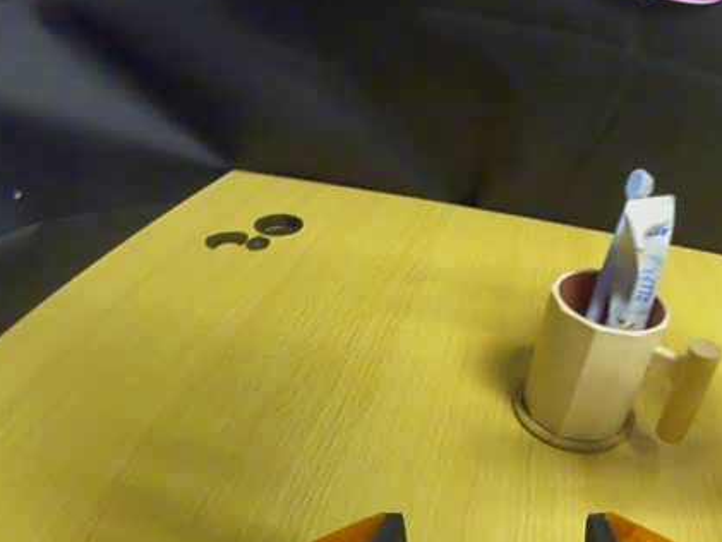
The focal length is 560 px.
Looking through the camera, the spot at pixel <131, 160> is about 0.684 m away.
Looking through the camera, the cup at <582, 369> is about 0.310 m away.
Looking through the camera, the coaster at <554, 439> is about 0.342 m away.
